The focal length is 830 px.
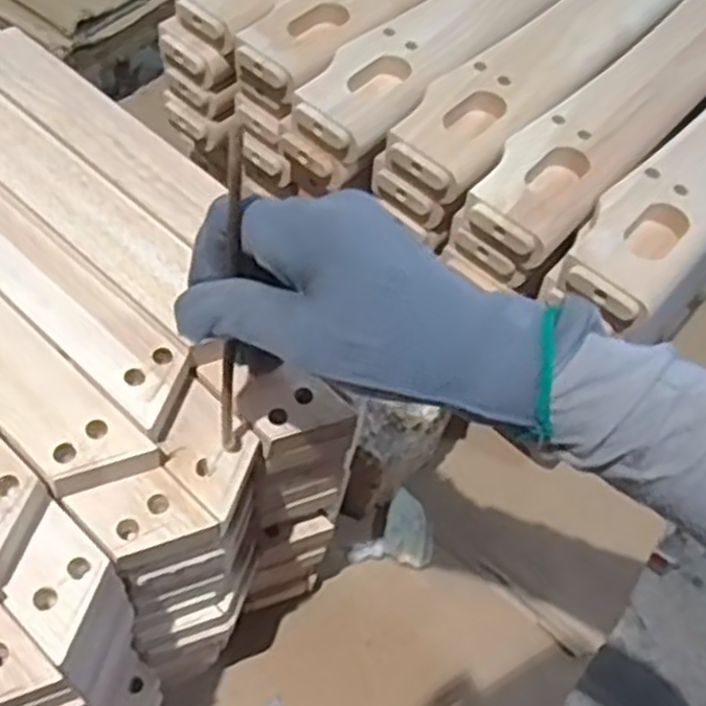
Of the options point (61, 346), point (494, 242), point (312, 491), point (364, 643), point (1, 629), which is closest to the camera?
point (1, 629)

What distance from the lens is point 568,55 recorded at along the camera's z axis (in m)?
0.661

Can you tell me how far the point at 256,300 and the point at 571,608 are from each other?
1.554ft

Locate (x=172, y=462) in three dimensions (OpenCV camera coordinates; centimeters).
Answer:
(-8.6, 5.2, 38.9)

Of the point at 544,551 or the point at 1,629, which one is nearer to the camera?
the point at 1,629

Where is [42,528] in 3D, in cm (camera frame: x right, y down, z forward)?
(-13.9, 7.8, 36.1)

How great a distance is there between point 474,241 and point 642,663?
108.7cm

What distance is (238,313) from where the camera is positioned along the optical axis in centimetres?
29.9

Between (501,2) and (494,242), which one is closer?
(494,242)

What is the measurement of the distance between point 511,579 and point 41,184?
0.460m

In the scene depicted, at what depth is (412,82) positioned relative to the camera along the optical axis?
62.4 cm

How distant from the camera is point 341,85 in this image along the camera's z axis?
1.998ft

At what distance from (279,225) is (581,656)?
493mm

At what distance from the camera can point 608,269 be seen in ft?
1.759

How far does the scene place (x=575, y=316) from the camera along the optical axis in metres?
0.283

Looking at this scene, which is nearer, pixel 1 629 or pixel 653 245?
pixel 1 629

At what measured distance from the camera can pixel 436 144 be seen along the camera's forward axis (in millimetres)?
580

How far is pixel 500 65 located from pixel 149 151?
30.5cm

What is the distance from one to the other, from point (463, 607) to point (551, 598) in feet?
0.240

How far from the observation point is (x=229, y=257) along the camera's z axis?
0.981ft

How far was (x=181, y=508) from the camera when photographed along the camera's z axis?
0.377m

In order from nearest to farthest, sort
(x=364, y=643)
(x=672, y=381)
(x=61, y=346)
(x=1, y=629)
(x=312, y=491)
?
(x=672, y=381) < (x=1, y=629) < (x=61, y=346) < (x=312, y=491) < (x=364, y=643)

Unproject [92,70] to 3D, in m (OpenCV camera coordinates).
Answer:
(-0.286, -0.310, 0.881)
